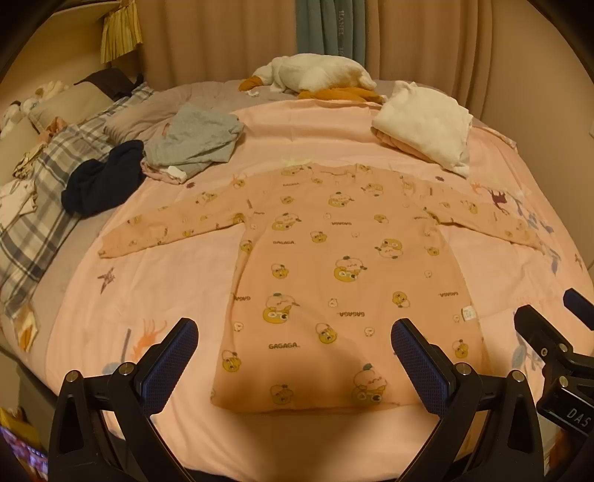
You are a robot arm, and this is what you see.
> What is the true 3D distance from the surface at (314, 216) to the pink bedsheet seen at (156, 297)? Round it.
The distance is about 29 centimetres.
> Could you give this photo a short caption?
Cartoon-print shirt spread on a bed
> depth from camera for the surface at (338, 162)
Round it.
50 centimetres from the camera.
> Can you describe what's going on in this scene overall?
A long-sleeved top with a cartoon print is laid out flat on a bed, with dark robotic gripper jaws in the foreground. Other clothes, some pillows and a white plush toy sit around the edges of the bed, and curtains hang behind it.
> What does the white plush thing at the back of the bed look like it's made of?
It seems to be made of soft, plush fabric.
